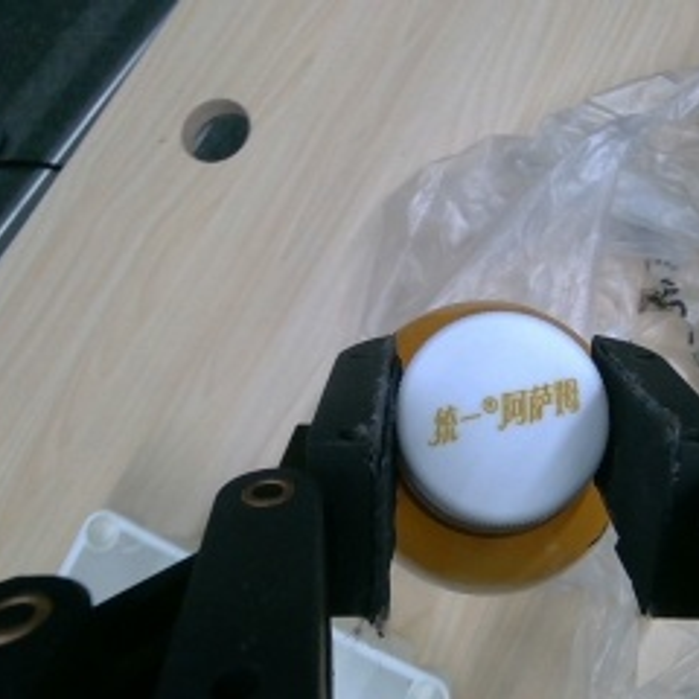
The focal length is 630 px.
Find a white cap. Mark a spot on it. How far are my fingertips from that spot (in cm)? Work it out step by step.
Where the fingertips would meet: at (493, 392), depth ≈ 11.4 cm
White cap: at (502, 397), depth ≈ 8.8 cm
Forward = object depth - fingertip depth = 8.8 - 11.4 = -2.6 cm
Right of the fingertips ≈ -0.1 cm
Down from the fingertips ≈ -0.1 cm
Total distance = sqrt(forward^2 + right^2 + down^2) = sqrt((-2.6)^2 + (-0.1)^2 + (-0.1)^2) = 2.6 cm
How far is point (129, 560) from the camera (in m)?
0.337
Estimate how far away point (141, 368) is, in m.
0.405
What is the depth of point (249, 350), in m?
0.402
